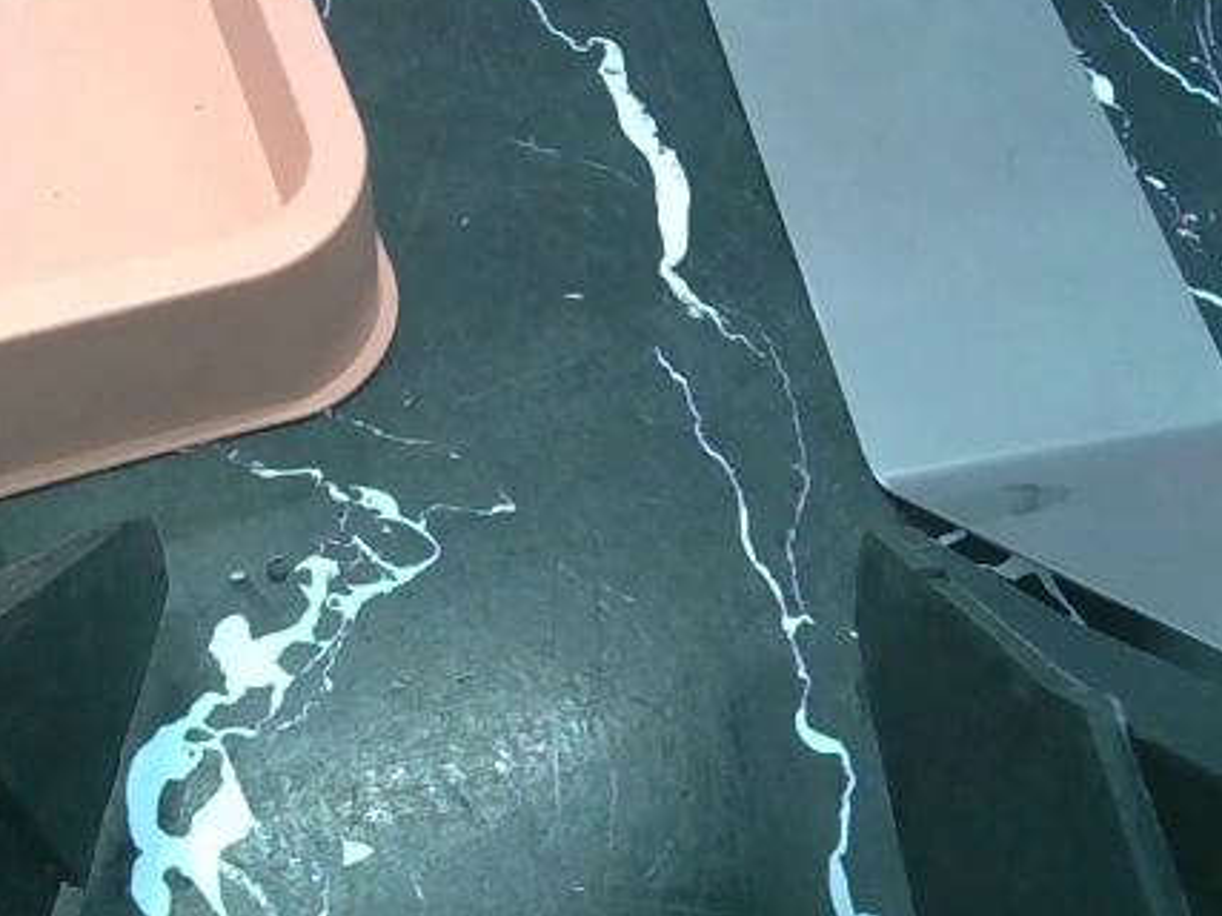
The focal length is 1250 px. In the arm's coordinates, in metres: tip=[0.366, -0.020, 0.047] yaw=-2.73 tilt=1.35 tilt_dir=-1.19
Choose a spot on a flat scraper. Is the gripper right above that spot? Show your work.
Flat scraper: at (980, 190)
Spot straight below the gripper: (479, 628)
Error right in the picture ~ 0.088 m
Error up in the picture ~ 0.083 m
Picture right, in the arm's axes = (cos(yaw), sin(yaw)) = (cos(-2.73), sin(-2.73)) = (-0.916, -0.400)
Picture up, in the arm's axes = (-sin(yaw), cos(yaw)) = (0.400, -0.916)
Move = error right * picture right + error up * picture up = 0.088 * (-0.916, -0.400) + 0.083 * (0.400, -0.916) = (-0.047, -0.111) m
Target = tip + move = (0.366, -0.020) + (-0.047, -0.111) = (0.319, -0.131) m
Distance to move = sqrt((-0.047)**2 + (-0.111)**2) = 0.121 m
Lined up (within 0.02 m)? 0.121 >= 0.02, so no
